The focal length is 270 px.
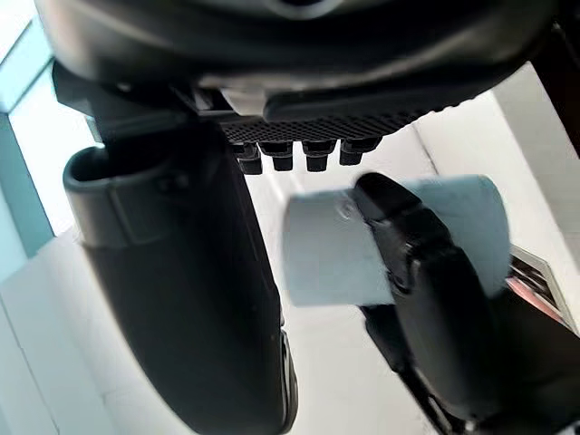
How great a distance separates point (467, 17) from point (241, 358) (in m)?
0.079

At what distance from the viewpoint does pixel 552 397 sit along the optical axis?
0.096 meters

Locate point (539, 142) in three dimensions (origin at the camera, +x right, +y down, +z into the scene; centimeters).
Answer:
(24.3, -7.8, 26.7)

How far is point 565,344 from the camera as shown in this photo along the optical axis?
4.13 inches

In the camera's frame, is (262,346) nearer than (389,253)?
Yes

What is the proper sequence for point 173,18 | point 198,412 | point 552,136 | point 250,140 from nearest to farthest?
point 173,18
point 198,412
point 250,140
point 552,136

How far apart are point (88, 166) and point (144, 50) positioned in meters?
0.024

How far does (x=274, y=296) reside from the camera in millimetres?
82

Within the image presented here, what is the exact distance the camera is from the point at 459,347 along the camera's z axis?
0.315 ft

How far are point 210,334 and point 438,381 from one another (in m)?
0.093

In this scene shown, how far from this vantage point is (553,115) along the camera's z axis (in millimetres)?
259

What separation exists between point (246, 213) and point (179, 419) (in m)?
0.054

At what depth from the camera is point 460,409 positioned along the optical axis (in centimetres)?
10.1

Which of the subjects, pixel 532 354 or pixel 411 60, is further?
pixel 532 354

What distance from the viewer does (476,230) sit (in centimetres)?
13.0

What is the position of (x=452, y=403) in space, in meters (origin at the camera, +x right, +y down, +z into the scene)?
(0.060, 0.069, 0.102)

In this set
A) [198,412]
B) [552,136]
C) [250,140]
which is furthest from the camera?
[552,136]

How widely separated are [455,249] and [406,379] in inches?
3.74

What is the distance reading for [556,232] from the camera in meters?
0.306

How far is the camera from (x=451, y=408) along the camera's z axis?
0.104 meters

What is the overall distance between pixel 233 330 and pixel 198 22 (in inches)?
2.33

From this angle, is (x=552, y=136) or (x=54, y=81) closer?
(x=54, y=81)

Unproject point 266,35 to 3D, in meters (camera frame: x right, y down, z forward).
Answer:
(-0.004, -0.028, 0.040)
